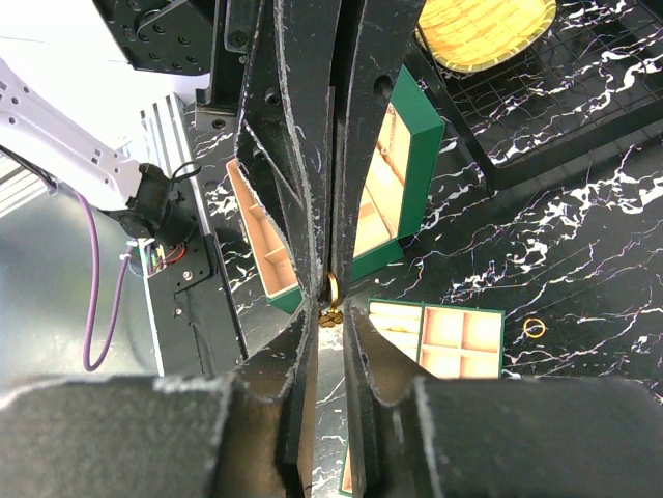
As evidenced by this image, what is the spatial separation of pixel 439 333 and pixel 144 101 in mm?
694

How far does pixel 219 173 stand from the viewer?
669 mm

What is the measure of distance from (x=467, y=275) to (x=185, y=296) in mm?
397

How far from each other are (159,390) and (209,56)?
0.244m

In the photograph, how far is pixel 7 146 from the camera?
400 millimetres

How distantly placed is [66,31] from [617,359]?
870mm

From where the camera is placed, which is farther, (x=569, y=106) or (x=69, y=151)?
(x=569, y=106)

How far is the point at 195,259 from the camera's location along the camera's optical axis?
610 mm

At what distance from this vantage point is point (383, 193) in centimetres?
47.5

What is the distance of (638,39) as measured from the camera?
1.725 feet

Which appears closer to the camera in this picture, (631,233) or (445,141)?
(631,233)

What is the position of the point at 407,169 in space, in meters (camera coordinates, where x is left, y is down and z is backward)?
(-0.064, -0.074, -0.359)

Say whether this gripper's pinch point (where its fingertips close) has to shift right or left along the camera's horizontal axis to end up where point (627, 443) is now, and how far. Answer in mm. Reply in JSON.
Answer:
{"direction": "right", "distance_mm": 24}

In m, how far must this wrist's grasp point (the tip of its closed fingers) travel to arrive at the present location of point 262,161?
0.074

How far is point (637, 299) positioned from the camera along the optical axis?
42.4cm

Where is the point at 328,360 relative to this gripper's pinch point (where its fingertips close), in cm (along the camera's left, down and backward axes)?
(0.7, 11.3, -35.3)

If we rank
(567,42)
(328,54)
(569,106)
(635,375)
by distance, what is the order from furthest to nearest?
(567,42) → (569,106) → (635,375) → (328,54)

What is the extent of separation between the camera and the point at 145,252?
655 millimetres

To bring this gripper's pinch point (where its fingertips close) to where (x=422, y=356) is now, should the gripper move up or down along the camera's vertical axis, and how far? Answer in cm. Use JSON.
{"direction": "down", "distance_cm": 9.6}

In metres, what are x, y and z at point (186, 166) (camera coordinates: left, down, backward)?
(0.255, -0.149, -0.695)

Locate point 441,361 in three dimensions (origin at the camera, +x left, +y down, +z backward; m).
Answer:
(-0.118, 0.120, -0.451)

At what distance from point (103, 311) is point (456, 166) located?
1.892 feet

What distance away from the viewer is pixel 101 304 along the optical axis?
64.3 cm

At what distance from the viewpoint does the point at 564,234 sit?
47.0 cm

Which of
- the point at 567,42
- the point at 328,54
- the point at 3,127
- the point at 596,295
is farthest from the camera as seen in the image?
the point at 567,42

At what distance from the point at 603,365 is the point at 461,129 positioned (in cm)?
31.4

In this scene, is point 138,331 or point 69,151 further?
point 138,331
